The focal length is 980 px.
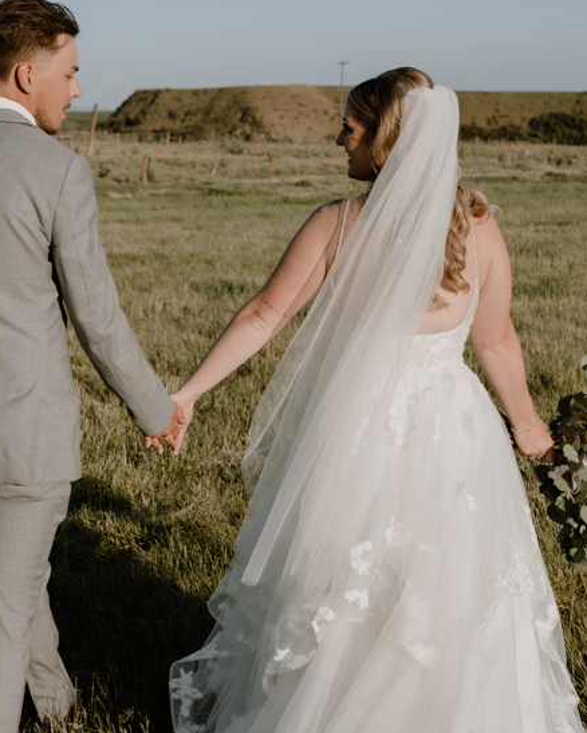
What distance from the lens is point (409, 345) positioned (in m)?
3.20

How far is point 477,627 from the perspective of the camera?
2938 millimetres

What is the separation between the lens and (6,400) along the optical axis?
2907mm

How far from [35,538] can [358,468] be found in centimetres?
104

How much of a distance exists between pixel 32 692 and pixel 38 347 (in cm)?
141

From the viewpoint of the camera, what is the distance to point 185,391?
11.9ft

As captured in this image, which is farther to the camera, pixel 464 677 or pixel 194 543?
pixel 194 543

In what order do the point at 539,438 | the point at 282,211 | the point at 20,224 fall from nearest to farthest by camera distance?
the point at 20,224
the point at 539,438
the point at 282,211

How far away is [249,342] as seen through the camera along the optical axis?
357 centimetres

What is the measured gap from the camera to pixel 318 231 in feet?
11.0

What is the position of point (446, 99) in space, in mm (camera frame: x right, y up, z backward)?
(469, 823, -3192)

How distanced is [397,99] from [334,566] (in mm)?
1471

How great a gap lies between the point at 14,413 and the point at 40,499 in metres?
0.29

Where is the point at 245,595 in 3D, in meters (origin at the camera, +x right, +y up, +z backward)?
(-0.16, -0.79, -3.37)

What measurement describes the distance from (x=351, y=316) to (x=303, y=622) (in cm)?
100

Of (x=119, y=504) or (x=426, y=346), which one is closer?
(x=426, y=346)

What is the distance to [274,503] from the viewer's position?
10.5 ft

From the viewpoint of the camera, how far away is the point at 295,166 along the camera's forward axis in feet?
196

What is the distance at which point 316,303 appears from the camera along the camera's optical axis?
3.40 m

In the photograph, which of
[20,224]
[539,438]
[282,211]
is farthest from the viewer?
[282,211]

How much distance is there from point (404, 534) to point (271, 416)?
77cm

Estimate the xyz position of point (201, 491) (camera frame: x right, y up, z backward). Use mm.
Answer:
(-564, -766, -5991)

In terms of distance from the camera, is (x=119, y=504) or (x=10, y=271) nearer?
(x=10, y=271)
